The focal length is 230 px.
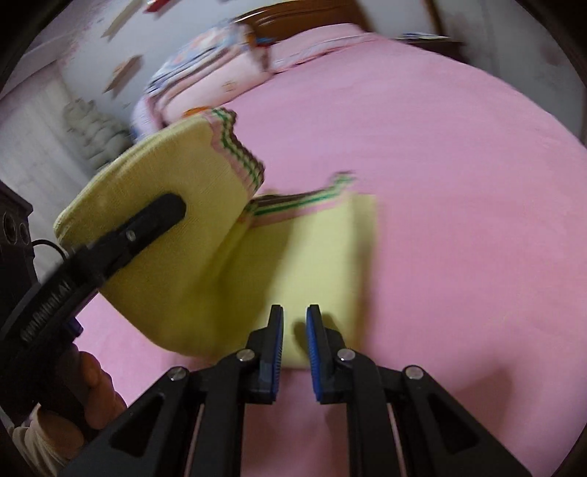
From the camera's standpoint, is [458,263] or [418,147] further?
[418,147]

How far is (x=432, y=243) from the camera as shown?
0.531ft

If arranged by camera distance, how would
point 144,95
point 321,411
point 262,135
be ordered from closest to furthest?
1. point 321,411
2. point 262,135
3. point 144,95

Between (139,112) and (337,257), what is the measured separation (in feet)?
4.67

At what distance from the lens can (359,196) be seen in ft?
0.72

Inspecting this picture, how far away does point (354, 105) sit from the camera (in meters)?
0.36

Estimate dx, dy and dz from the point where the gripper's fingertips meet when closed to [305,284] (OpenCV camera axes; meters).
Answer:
(0.008, -0.011, 0.052)

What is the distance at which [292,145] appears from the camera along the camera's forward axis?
355 mm

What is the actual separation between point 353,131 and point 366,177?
122 millimetres

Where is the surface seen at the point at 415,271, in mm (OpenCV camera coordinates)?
(94, 15, 157)

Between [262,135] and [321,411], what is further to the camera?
[262,135]

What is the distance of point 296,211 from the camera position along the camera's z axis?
0.757 ft

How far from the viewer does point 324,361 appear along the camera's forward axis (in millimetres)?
76

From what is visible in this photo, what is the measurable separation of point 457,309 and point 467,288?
19 mm

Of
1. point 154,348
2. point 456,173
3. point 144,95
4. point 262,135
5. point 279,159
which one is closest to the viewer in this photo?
point 456,173

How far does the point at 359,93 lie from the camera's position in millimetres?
387

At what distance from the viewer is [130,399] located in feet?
0.64

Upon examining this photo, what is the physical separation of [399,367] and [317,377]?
87mm

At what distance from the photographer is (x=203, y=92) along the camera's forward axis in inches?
34.62

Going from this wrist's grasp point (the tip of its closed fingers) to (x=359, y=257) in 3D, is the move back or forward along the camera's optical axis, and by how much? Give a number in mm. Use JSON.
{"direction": "forward", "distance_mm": 54}

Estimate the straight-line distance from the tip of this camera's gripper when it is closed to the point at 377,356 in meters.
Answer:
0.07

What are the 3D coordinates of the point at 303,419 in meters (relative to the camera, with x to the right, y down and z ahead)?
(0.006, 0.117, 0.126)

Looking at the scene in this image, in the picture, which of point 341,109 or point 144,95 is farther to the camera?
point 144,95

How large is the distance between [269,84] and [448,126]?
906 mm

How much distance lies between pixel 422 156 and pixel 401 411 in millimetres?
260

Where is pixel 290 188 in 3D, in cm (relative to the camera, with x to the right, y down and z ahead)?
(-0.5, -8.4, 28.6)

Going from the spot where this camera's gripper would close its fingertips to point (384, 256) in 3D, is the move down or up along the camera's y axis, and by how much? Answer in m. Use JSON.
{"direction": "up", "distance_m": 0.033}
